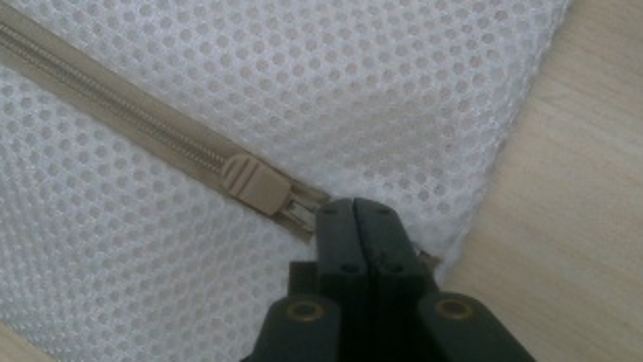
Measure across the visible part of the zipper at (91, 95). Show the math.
Actual size ≈ 1.3 cm
Endpoints: (83, 110), (107, 69)
Size in pixels = sqrt((107 - 83)^2 + (110 - 69)^2) = 48 px
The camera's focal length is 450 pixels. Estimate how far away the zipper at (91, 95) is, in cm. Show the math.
Distance = focal length * actual size / size in pixels = 450 * 1.3 / 48 = 12.2 cm
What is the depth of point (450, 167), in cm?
10.8
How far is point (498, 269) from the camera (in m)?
0.11
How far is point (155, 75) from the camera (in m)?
0.12
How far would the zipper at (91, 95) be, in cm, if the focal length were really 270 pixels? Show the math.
Distance = focal length * actual size / size in pixels = 270 * 1.3 / 48 = 7.3 cm
